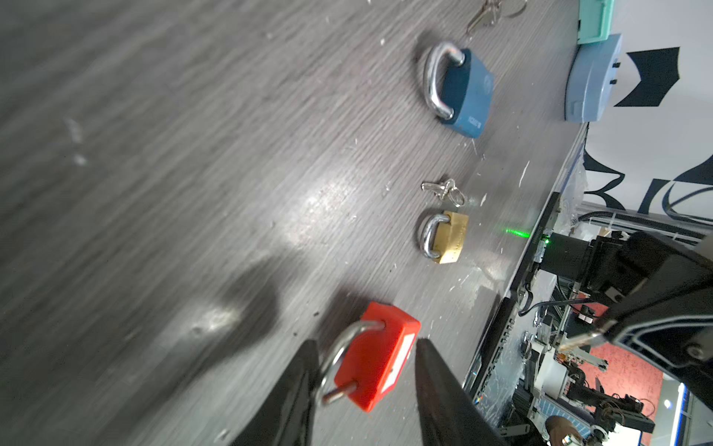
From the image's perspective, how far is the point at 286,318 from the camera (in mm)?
103

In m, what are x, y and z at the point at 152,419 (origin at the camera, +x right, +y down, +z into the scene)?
(-0.065, 0.059, 0.076)

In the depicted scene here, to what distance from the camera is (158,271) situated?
0.069 m

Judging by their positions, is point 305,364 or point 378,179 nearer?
point 305,364

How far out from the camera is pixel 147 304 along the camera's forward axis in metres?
0.068

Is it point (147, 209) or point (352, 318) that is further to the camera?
point (352, 318)

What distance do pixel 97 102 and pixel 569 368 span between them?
1.275 meters

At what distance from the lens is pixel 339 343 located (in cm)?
9.9

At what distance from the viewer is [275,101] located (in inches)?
3.14

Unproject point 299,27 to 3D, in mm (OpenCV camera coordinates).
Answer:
(-21, -56, 80)

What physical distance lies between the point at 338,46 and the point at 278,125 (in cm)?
3.6

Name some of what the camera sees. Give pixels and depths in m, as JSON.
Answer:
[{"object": "padlock", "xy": [376, 362], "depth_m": 0.114}]

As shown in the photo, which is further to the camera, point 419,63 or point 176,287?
point 419,63

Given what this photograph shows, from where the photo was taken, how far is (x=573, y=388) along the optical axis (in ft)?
2.874

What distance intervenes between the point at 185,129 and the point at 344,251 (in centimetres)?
7.4

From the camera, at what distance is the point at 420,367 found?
85 millimetres

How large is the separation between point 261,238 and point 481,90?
0.139 meters

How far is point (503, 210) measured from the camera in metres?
0.275
